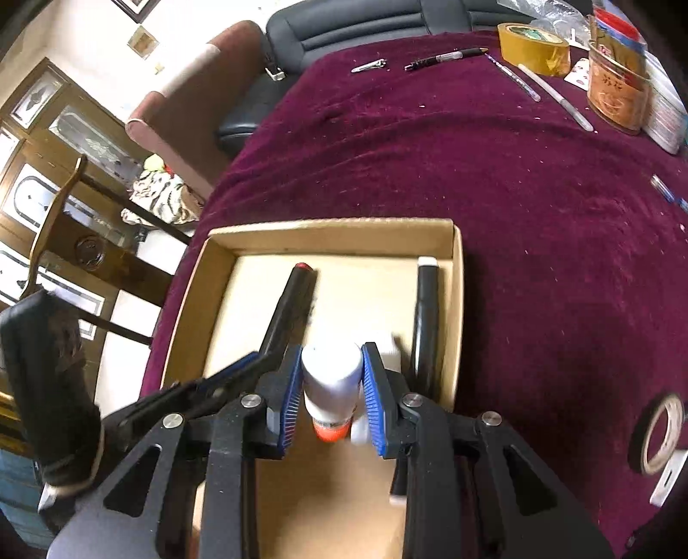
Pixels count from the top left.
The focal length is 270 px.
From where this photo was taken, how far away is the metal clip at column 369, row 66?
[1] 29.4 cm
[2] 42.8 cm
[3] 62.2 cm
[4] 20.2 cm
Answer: [1]
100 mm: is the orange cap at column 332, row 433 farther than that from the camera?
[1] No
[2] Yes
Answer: [2]
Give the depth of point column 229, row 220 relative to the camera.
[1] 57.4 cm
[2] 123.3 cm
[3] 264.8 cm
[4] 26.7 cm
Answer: [4]
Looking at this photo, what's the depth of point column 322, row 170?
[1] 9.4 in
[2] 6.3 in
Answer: [1]
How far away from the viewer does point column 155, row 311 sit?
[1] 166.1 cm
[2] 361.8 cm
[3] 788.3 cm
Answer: [1]
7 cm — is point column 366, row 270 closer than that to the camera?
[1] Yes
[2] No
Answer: [2]
